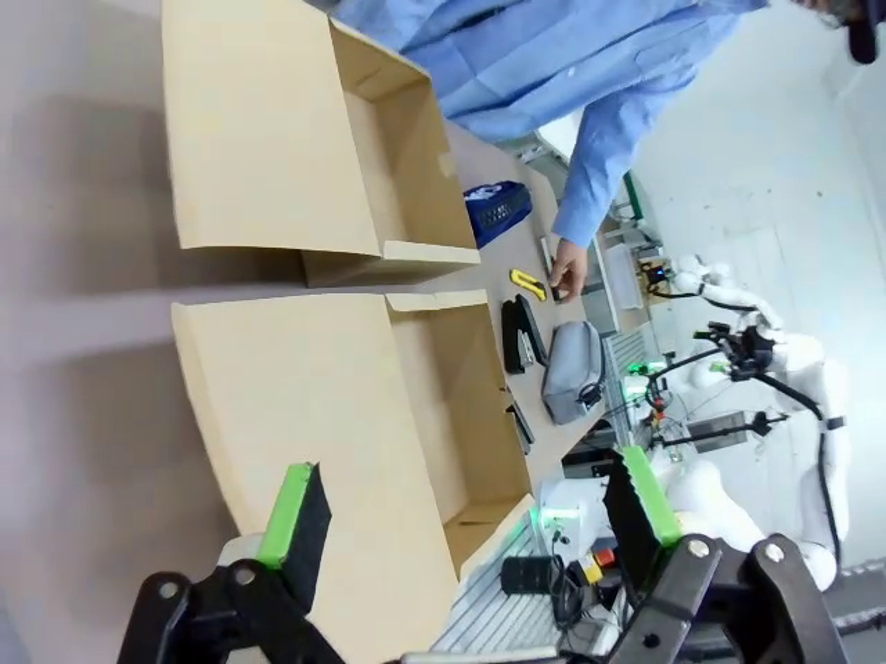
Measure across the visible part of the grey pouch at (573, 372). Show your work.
Real size ~ 10.0 cm
Edges: (547, 369), (602, 376)
Size in the image = sqrt((602 - 547)**2 + (376 - 369)**2) = 55 px
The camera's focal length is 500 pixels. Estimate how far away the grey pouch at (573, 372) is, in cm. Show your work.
Depth = focal length * real size / size in the image = 500 * 10.0 / 55 = 90.9 cm
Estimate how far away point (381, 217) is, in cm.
55.0
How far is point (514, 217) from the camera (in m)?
0.72
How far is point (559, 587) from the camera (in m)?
1.01
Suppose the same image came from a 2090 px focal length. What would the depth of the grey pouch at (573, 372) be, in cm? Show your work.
Depth = focal length * real size / size in the image = 2090 * 10.0 / 55 = 380.0 cm
